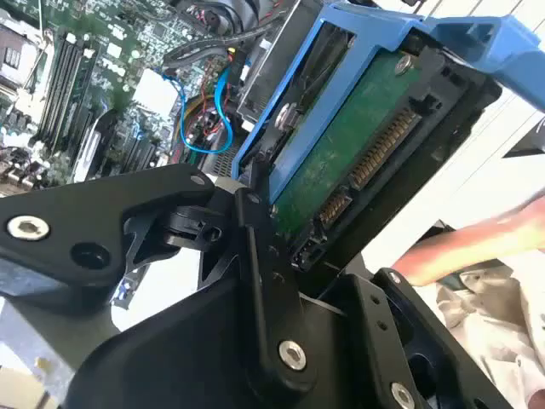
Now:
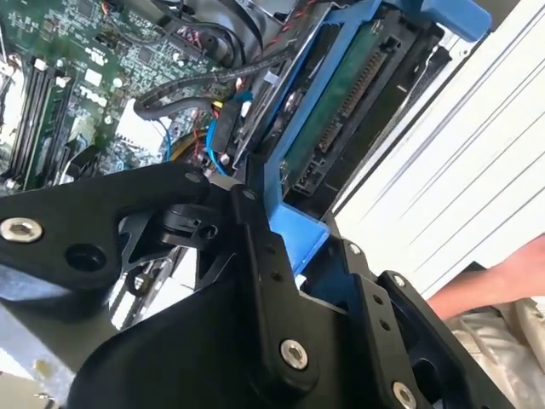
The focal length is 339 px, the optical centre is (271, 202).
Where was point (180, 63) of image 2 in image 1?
[189, 37]
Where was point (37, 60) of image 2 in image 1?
[69, 34]
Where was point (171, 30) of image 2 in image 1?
[181, 9]
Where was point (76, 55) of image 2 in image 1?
[100, 31]
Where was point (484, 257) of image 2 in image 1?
[458, 222]
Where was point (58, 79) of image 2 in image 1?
[86, 51]
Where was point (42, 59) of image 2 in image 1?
[72, 33]
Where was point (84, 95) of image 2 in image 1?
[106, 65]
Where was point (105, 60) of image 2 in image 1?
[124, 35]
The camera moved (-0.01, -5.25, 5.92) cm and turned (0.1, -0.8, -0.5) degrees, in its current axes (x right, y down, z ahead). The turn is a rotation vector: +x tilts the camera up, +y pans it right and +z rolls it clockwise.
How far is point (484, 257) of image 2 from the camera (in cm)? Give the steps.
In image 1: (458, 222)
Lens distortion: small
Corrected for the turn = (458, 222) rotated by (-0.1, 0.8, 0.5) degrees = (464, 224)
Disparity in y = 224 - 257 = -33 px
Pixels from centre = 224 - 202 = 22 px
Depth = (focal length * move down - pixels from centre * move ahead) / disparity = (339 * (-5.25) - 22 * 5.92) / (-33) = (-1779.75 - 130.24) / (-33) = -1909.99 / (-33) = 57.9 cm
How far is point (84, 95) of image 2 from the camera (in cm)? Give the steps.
In image 1: (106, 65)
Lens distortion: small
Corrected for the turn = (106, 65) rotated by (-0.1, 0.8, 0.5) degrees = (113, 65)
Disparity in y = 65 - 95 = -30 px
Pixels from centre = 65 - 202 = -137 px
Depth = (focal length * move down - pixels from centre * move ahead) / disparity = (339 * (-5.25) - (-137) * 5.92) / (-30) = (-1779.75 - (-811.04)) / (-30) = -968.71 / (-30) = 32.3 cm
